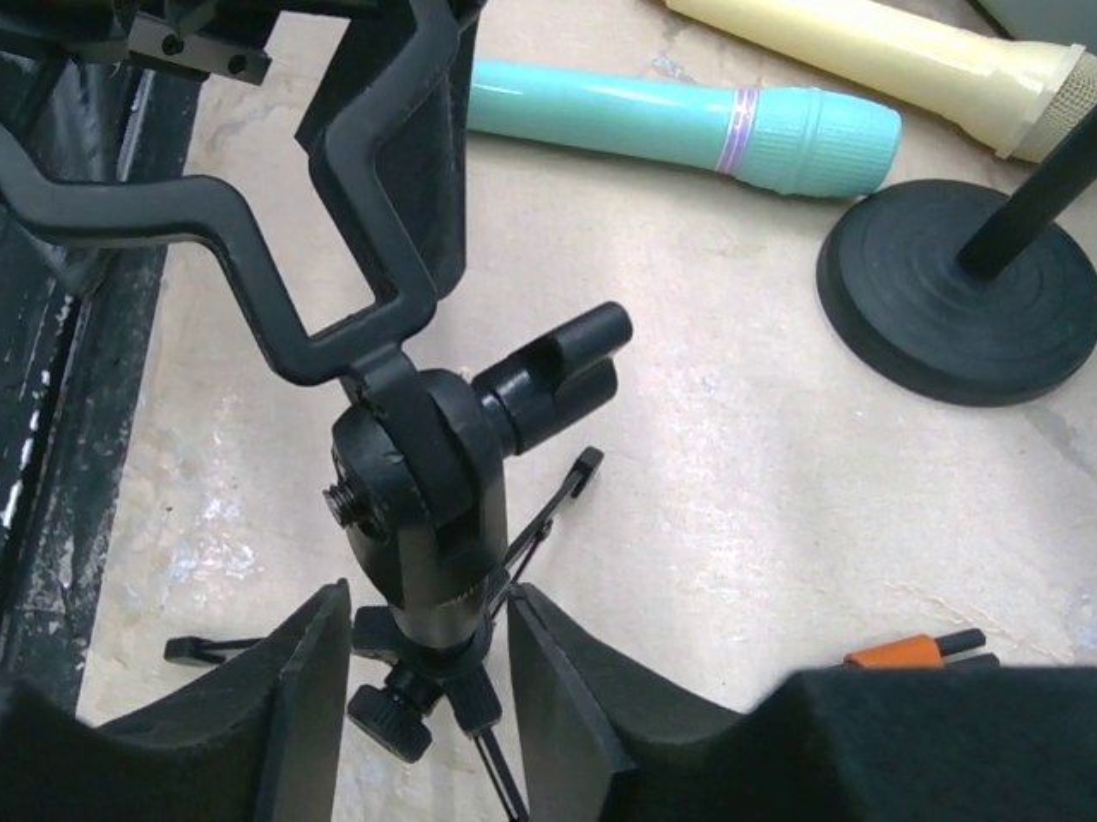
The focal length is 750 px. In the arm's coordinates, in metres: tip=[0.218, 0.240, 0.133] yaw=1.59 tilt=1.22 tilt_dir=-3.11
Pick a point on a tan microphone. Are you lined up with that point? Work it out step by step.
Tan microphone: pixel (1015, 89)
Spot straight below the gripper: (428, 603)
Error right in the picture ≈ 0.259 m
Error up in the picture ≈ 0.241 m
Picture right, in the arm's axes = (cos(yaw), sin(yaw)) = (cos(1.59), sin(1.59)) = (-0.019, 1.000)
Picture up, in the arm's axes = (-sin(yaw), cos(yaw)) = (-1.000, -0.019)
Move = error right × picture right + error up × picture up = 0.259 × (-0.019, 1.000) + 0.241 × (-1.000, -0.019) = (-0.246, 0.254) m
Target = tip + move = (0.218, 0.240) + (-0.246, 0.254) = (-0.028, 0.494) m
Length of the move = √((-0.246)² + 0.254²) = 0.354 m
Lined up (within 0.02 m)? 0.354 ≥ 0.02, so no
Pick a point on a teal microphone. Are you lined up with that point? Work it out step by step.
Teal microphone: pixel (803, 141)
Spot straight below the gripper: (428, 603)
Error right in the picture ≈ 0.160 m
Error up in the picture ≈ 0.216 m
Picture right, in the arm's axes = (cos(yaw), sin(yaw)) = (cos(1.59), sin(1.59)) = (-0.019, 1.000)
Picture up, in the arm's axes = (-sin(yaw), cos(yaw)) = (-1.000, -0.019)
Move = error right × picture right + error up × picture up = 0.160 × (-0.019, 1.000) + 0.216 × (-1.000, -0.019) = (-0.219, 0.156) m
Target = tip + move = (0.218, 0.240) + (-0.219, 0.156) = (-0.001, 0.396) m
Length of the move = √((-0.219)² + 0.156²) = 0.269 m
Lined up (within 0.02 m)? 0.269 ≥ 0.02, so no
